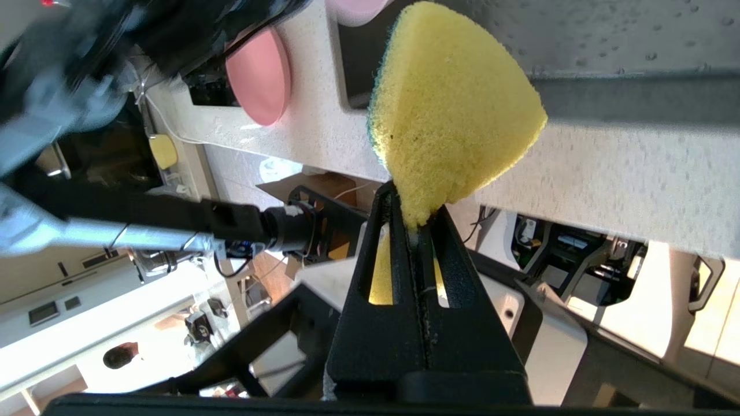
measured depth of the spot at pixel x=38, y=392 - 114.9 inches
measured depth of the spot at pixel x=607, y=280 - 43.6 inches
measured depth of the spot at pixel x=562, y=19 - 19.3 inches
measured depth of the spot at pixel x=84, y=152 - 47.0 inches
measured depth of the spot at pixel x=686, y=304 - 35.6 inches
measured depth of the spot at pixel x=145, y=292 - 126.2 inches
